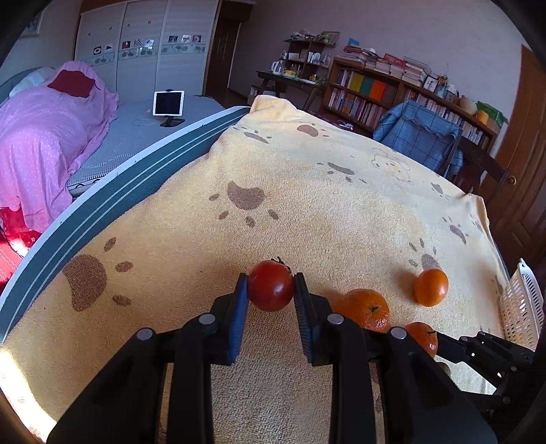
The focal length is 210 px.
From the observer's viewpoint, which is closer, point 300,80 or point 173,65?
point 300,80

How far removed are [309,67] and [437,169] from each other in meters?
2.002

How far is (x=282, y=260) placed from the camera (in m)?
0.169

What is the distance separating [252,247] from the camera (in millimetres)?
171

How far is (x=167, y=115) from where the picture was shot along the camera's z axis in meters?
1.114

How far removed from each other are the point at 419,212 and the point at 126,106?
241.2 centimetres

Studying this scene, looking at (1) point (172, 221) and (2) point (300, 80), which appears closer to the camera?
(1) point (172, 221)

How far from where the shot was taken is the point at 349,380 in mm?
47

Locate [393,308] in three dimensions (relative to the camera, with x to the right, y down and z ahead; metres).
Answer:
(0.109, 0.073, 0.153)

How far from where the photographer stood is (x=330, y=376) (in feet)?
0.354

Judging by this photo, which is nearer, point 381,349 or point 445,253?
point 381,349

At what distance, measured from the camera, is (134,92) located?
7.597 feet

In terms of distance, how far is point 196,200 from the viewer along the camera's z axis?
189 millimetres

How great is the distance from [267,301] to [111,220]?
17.1 cm

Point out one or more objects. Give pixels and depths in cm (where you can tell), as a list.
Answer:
- red tomato (271,289): 10.8 cm
- white basket (522,307)
- blue-draped chair (418,137): 101.6 cm
- tablet (168,103): 105.6 cm
- yellow paw-print blanket (307,191): 23.3 cm

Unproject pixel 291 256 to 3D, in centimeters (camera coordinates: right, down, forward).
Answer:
(1.7, 2.6, 17.3)

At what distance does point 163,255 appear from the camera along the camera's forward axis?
0.143 m

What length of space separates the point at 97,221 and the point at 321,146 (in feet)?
1.155
